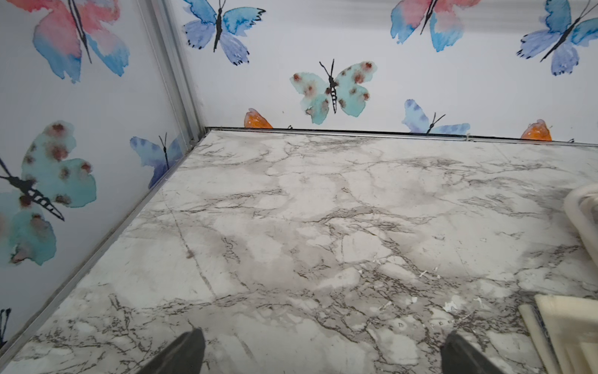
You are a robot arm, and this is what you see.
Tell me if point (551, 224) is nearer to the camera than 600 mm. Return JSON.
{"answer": true}
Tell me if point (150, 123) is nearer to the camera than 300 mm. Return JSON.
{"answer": false}
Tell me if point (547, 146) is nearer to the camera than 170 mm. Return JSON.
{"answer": false}
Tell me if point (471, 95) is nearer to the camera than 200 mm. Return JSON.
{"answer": false}
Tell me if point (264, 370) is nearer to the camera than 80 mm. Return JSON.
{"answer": false}
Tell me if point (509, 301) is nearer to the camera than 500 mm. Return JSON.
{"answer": true}
